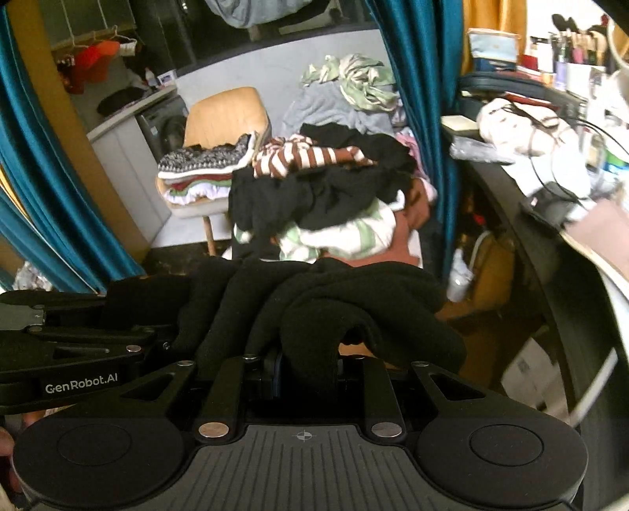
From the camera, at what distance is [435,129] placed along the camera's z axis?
2.443ft

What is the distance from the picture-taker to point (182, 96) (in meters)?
2.216

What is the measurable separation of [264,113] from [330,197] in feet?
2.990

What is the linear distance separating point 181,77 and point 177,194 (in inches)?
68.16

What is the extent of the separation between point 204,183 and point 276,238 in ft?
2.078

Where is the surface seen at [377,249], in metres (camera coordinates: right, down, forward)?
(0.185, -0.049, 0.675)

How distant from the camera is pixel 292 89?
6.738 feet

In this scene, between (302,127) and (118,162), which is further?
(118,162)

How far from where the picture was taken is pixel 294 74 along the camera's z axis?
1.952 metres

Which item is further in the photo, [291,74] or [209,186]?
[291,74]

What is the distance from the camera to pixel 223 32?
182.5 centimetres

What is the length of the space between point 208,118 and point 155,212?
1.009 metres

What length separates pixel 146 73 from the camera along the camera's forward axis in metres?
2.072

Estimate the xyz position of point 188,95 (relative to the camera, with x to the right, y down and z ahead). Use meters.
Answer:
(-1.018, -1.603, 2.209)

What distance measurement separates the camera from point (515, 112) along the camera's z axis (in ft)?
1.607

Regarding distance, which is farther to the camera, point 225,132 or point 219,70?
point 219,70

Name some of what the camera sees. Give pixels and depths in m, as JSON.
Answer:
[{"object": "chair", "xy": [219, 122], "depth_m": 1.339}]

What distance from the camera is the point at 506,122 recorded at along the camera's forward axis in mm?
494
